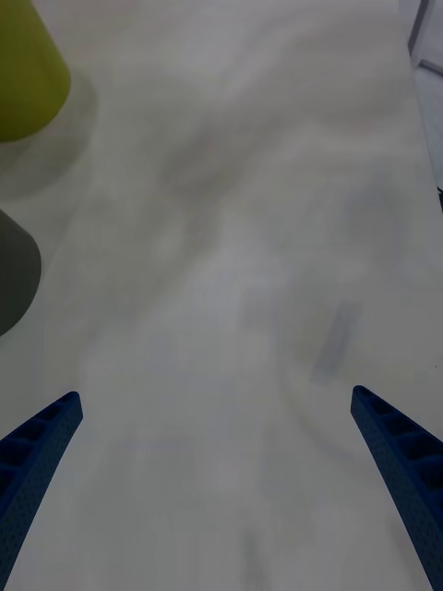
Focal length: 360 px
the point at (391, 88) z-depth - 41.2 centimeters
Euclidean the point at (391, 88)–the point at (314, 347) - 31.6 centimeters
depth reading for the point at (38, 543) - 33.0 centimeters
